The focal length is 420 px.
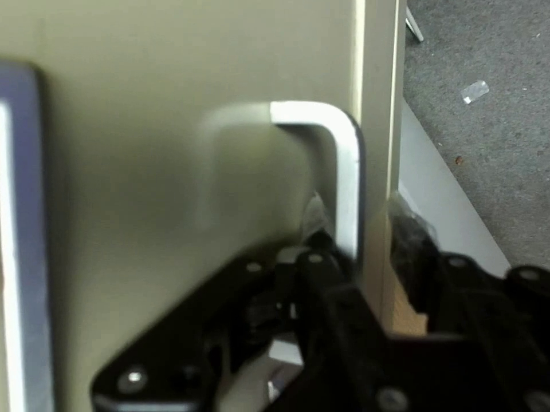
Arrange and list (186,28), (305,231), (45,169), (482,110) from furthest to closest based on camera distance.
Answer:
(482,110), (305,231), (186,28), (45,169)

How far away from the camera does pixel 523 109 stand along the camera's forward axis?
3.849 feet

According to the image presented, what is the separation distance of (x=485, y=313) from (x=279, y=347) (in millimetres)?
78

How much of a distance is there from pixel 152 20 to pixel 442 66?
1317 mm

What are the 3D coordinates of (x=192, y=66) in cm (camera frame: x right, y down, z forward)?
(-2.3, -4.0, 12.0)

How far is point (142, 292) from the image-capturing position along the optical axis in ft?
0.35

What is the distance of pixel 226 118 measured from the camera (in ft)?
0.44

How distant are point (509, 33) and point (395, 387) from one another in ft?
4.50

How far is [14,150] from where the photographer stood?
0.251ft

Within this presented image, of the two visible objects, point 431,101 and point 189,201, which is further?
point 431,101

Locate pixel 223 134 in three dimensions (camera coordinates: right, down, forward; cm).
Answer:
(-1.6, -2.3, 13.4)

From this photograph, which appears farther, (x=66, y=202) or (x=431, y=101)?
(x=431, y=101)

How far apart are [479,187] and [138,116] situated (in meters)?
1.30

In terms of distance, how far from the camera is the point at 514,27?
1.17 m

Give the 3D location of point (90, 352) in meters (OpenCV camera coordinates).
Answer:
(-0.042, 0.033, 0.096)

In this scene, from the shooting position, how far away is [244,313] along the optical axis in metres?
0.11

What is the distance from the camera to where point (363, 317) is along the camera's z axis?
94mm

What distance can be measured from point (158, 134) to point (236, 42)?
0.05 m

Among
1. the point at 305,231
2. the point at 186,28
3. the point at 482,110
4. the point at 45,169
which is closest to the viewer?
the point at 45,169

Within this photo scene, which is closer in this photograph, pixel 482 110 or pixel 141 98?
pixel 141 98

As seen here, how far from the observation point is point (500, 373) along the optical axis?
75 mm

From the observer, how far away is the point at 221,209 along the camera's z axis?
135 mm

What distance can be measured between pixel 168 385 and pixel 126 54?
0.07 metres
